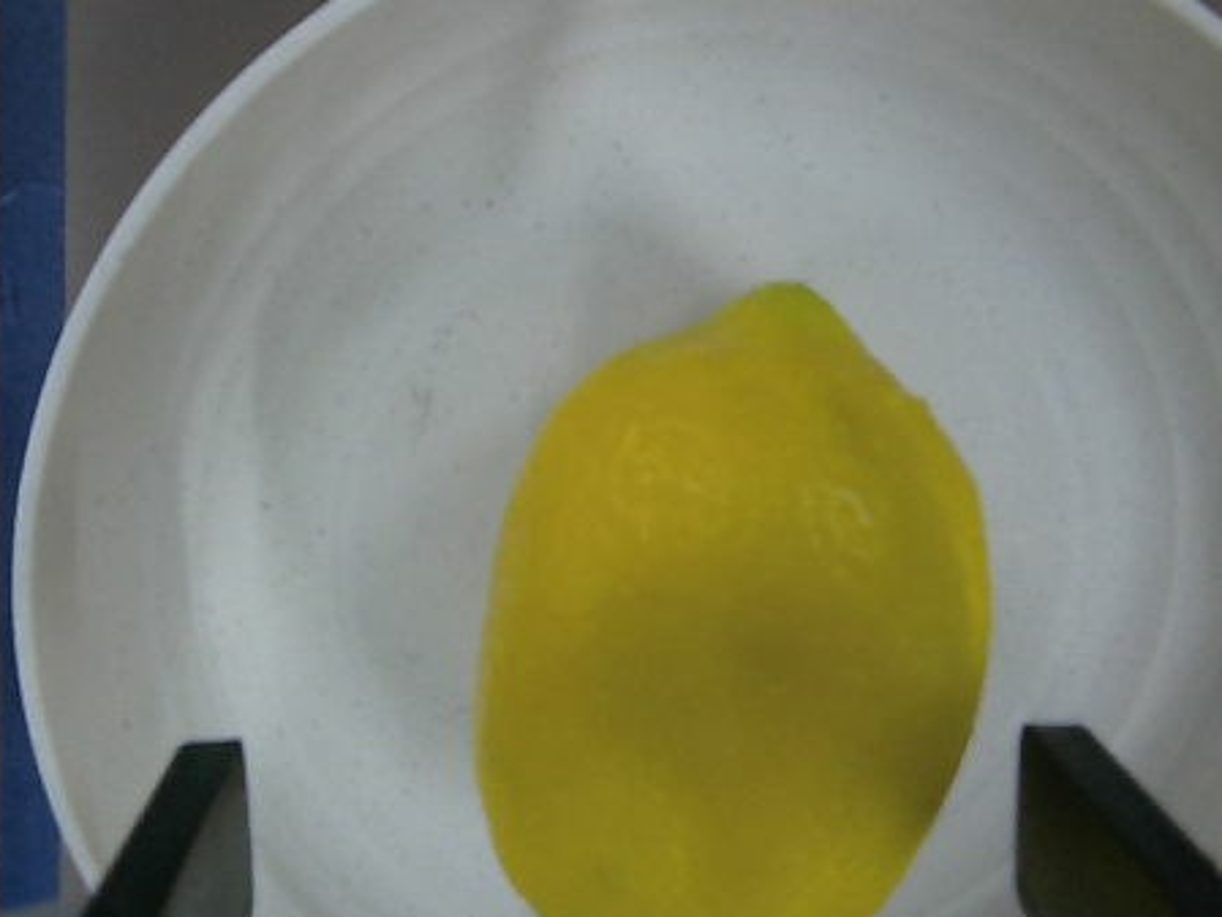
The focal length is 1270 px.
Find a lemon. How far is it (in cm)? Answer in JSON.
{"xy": [738, 629], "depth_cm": 13.6}
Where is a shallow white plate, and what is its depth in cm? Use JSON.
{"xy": [336, 333], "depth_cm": 18.5}
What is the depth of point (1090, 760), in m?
0.133
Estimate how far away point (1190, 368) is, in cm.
18.7
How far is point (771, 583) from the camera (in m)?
0.136
